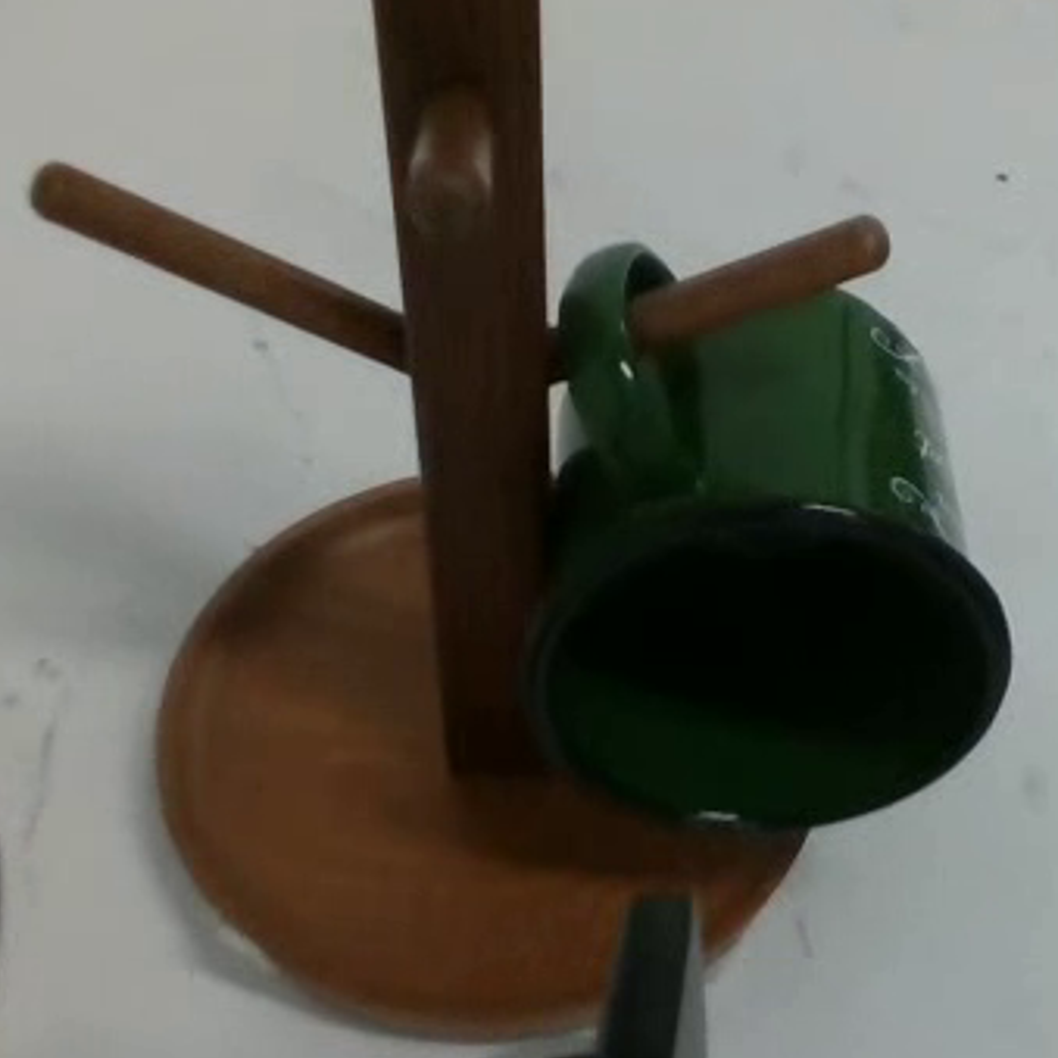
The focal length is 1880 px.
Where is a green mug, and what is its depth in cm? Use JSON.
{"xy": [769, 638], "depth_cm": 37.2}
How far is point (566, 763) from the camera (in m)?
0.351
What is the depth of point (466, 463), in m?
0.326
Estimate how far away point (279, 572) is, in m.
0.430
